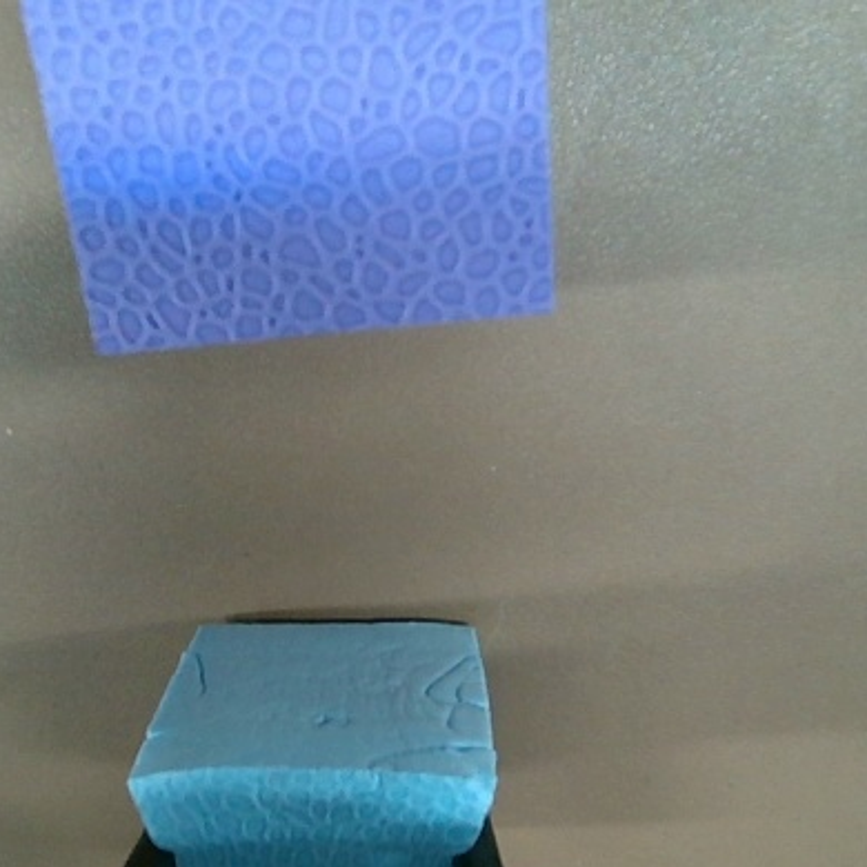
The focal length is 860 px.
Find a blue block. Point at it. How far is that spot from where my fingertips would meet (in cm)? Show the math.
Where the fingertips would meet: pixel (322, 850), depth ≈ 16.4 cm
Blue block: pixel (281, 167), depth ≈ 12.1 cm
Ahead = object depth - fingertip depth = 12.1 - 16.4 = -4.3 cm
Right of the fingertips ≈ -0.3 cm
Down from the fingertips ≈ -11.2 cm
Distance = sqrt(ahead^2 + right^2 + down^2) = sqrt((-4.3)^2 + (-0.3)^2 + (-11.2)^2) = 12.0 cm
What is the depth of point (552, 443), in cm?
17.7
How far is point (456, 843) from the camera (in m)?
0.134
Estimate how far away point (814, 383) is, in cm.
16.9
